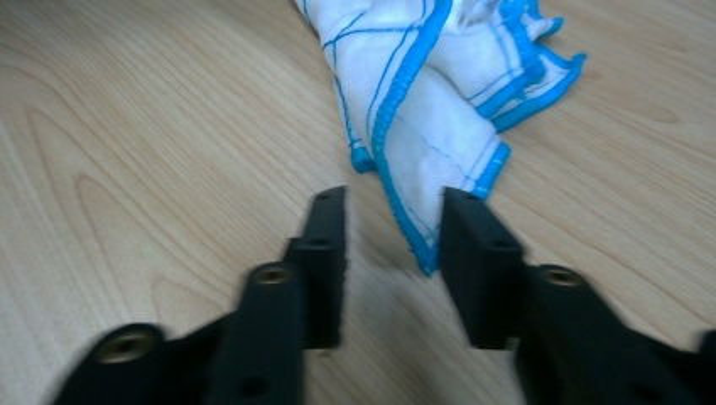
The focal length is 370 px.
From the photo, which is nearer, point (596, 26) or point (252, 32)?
point (252, 32)

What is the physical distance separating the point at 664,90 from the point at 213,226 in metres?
0.233

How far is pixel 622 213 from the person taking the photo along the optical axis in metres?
0.149

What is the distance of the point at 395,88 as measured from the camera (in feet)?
0.432

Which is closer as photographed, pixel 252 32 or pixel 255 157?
pixel 255 157

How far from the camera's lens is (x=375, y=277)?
12.9 centimetres

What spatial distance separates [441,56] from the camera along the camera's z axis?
156 millimetres

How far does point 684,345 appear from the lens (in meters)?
0.119

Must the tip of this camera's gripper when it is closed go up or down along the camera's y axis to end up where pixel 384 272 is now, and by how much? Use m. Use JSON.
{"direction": "down", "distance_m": 0.018}

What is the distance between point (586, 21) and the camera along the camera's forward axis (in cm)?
22.3

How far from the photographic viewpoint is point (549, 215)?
5.78 inches

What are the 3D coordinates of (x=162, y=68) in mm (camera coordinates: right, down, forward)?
(-96, -66, 180)

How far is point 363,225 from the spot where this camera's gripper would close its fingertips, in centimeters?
2.8

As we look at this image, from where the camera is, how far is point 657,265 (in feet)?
0.451

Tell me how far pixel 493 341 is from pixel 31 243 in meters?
0.154

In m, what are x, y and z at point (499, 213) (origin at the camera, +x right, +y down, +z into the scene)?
(0.056, 0.005, 0.146)

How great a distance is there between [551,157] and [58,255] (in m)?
0.198

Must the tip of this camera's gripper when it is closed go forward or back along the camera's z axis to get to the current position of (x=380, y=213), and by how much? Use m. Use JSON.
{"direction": "forward", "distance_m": 0.030}

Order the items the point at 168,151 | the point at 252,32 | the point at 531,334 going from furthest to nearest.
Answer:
the point at 252,32 > the point at 168,151 > the point at 531,334

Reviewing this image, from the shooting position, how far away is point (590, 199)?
0.152 meters

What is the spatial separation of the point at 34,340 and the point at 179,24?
0.165 metres

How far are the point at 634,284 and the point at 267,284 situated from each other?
0.136m

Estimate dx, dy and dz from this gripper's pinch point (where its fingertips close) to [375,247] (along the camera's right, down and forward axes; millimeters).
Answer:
(-2, 10, 23)

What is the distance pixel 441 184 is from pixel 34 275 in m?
0.147

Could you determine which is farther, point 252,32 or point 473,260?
point 252,32

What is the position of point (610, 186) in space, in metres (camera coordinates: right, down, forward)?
(0.109, -0.007, 0.156)

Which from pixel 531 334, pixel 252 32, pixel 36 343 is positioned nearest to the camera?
pixel 531 334
